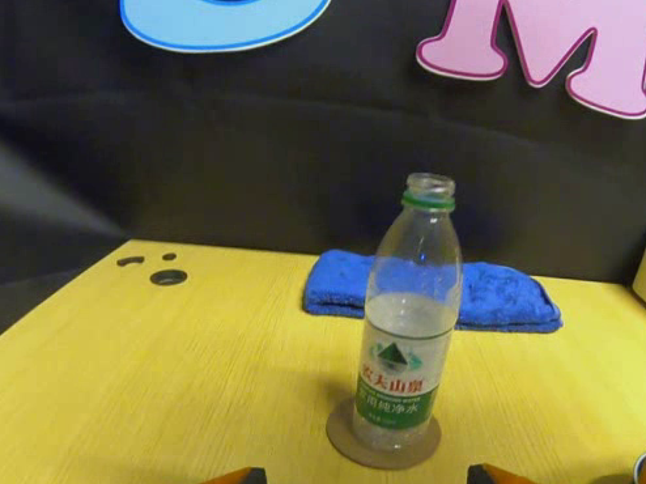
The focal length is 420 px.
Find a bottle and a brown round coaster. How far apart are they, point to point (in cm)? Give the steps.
Bottle: pixel (415, 285), depth ≈ 25.0 cm
Brown round coaster: pixel (408, 455), depth ≈ 31.6 cm
Difference in the image plane ≈ 15.9 cm
Depth difference = 31.6 − 25.0 = 6.6 cm
Distance = √(difference in the image plane² + depth difference²) = √(15.9² + 6.6²) = 17.2 cm
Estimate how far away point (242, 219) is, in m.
0.600
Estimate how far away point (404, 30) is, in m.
0.429
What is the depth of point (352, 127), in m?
0.517
